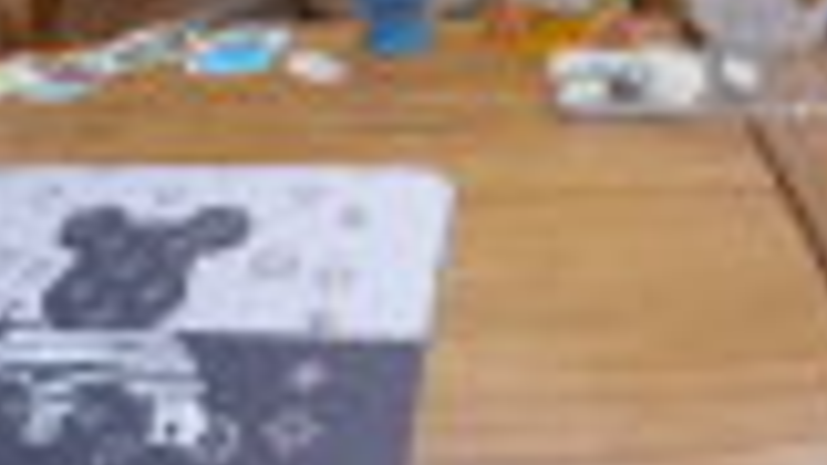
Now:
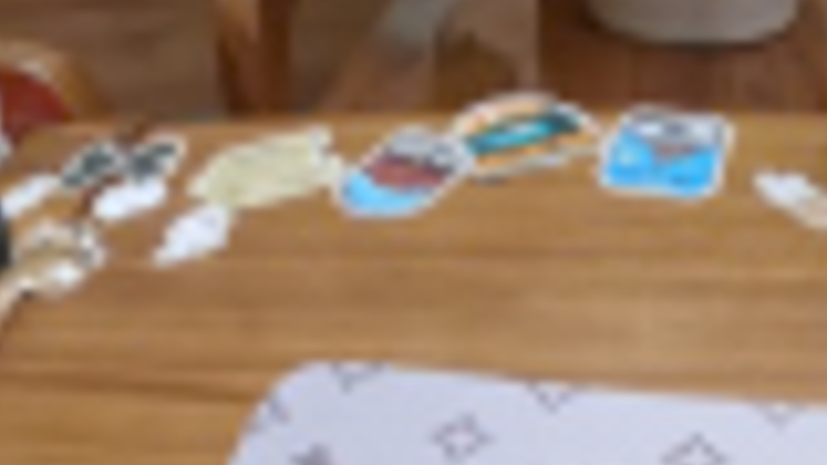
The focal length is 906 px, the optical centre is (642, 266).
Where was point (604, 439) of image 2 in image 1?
[123, 193]
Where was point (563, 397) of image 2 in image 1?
[110, 173]
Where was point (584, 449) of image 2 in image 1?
[111, 197]
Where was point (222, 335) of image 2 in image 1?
out of view
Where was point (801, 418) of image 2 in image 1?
[243, 173]
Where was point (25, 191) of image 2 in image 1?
out of view
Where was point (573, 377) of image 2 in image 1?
[122, 165]
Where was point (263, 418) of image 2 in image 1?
out of view
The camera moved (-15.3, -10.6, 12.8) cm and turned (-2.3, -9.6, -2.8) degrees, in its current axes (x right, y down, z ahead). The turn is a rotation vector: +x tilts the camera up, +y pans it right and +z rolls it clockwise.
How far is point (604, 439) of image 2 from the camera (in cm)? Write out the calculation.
Same point in image 1: (123, 193)
Lens distortion: too large to triangulate
Depth ~ 25.2 cm
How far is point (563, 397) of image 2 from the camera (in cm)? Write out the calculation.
Same point in image 1: (110, 173)
Lens distortion: too large to triangulate
Depth ~ 26.4 cm
